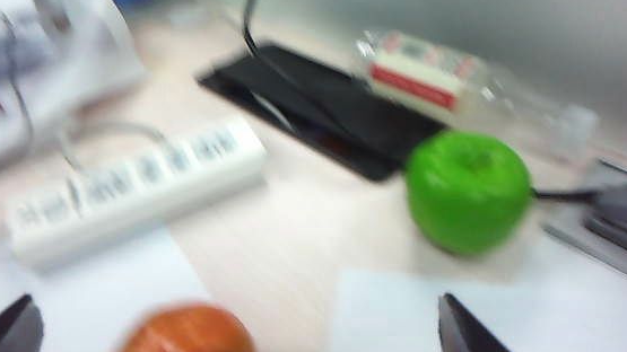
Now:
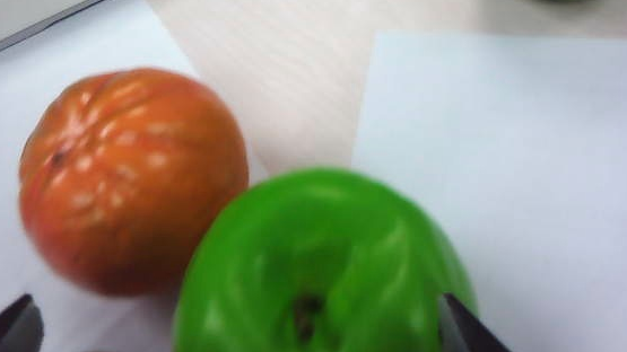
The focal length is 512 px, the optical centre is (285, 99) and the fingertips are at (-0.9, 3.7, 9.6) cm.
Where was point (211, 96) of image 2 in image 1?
[240, 323]
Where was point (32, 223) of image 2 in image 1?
out of view
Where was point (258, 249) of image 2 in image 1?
out of view
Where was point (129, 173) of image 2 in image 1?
out of view
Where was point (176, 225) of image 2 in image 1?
out of view
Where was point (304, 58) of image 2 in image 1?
[290, 287]
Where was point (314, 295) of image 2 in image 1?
out of view
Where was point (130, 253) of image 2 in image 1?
out of view
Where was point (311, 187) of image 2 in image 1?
out of view
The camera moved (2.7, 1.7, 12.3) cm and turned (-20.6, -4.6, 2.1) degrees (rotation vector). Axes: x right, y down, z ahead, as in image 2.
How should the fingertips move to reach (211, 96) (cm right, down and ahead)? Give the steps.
Match in image 1: (240, 323)
Lens distortion: small
With the camera's turn undone = (240, 323) rotated by (20.6, 4.6, -2.1) degrees = (288, 126)
Shift in x = 288 − 211 = 77 px
Pixels from centre = 288 − 285 = 3 px
Depth = (focal length × move right − pixels from centre × move ahead) ÷ shift = (512 × 2.7 − 3 × 12.3) ÷ 77 = (1382.4 − 36.9) ÷ 77 = 1345.5 ÷ 77 = 17.5 cm
Right of the camera = (x − centre x) × depth ÷ focal length = (211 − 285) × 17.5 ÷ 512 = -2.5 cm
Down from the camera = (y − centre y) × depth ÷ focal length = (96 − 99) × 17.5 ÷ 512 = -0.1 cm
Offset = (right, down, depth) − fingertips = (-2.5, -0.1, 17.5) − (-0.9, 3.7, 9.6) = (-1.6, -3.8, 7.9) cm
Between the fingers? no
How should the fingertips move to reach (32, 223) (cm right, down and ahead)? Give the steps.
Match in image 1: out of view, so can't triangulate
Estimated depth ≈ 15.8 cm
Right of the camera = (x − centre x) × depth ÷ focal length = (32 − 285) × 15.8 ÷ 512 = -7.8 cm
Down from the camera = (y − centre y) × depth ÷ focal length = (223 − 99) × 15.8 ÷ 512 = 3.8 cm
Offset = (right, down, depth) − fingertips = (-7.8, 3.8, 15.8) − (-0.9, 3.7, 9.6) = (-6.9, 0.1, 6.2) cm
Between the fingers? no
